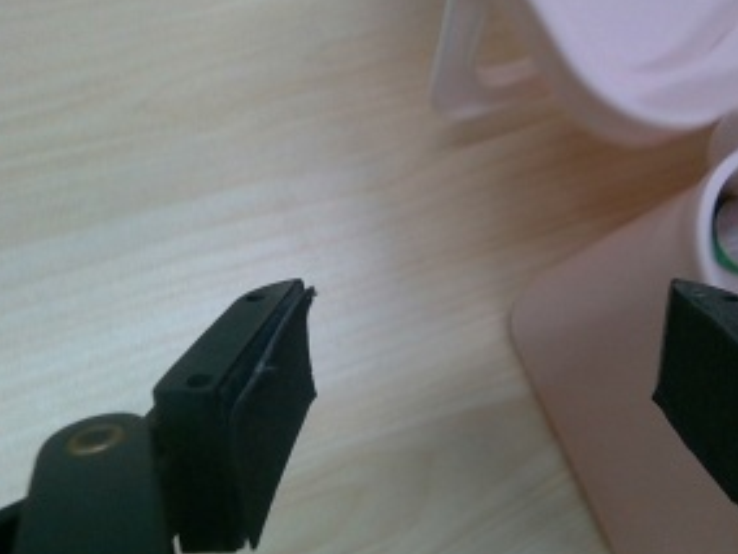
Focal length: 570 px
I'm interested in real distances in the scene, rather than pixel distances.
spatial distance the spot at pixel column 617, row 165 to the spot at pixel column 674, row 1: 10.5cm
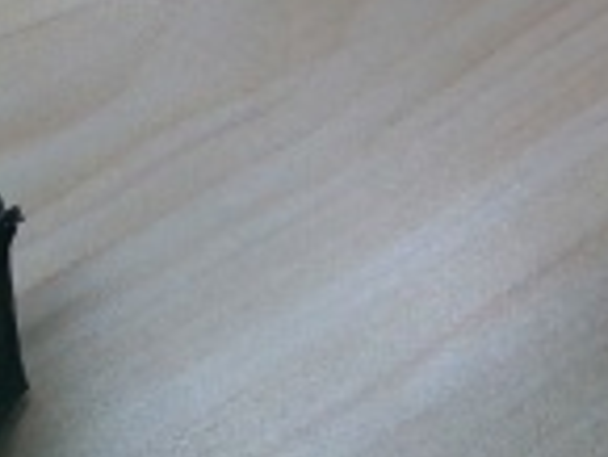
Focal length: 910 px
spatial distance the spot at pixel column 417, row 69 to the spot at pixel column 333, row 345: 4.2cm
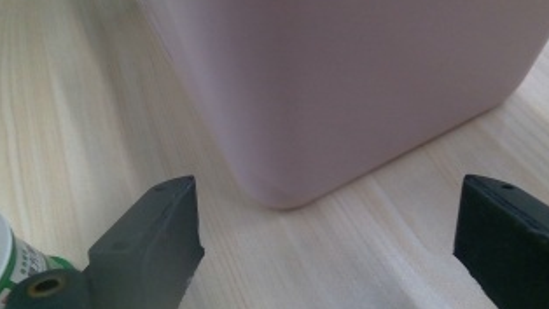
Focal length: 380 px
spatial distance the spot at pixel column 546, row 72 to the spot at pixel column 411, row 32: 14.7cm
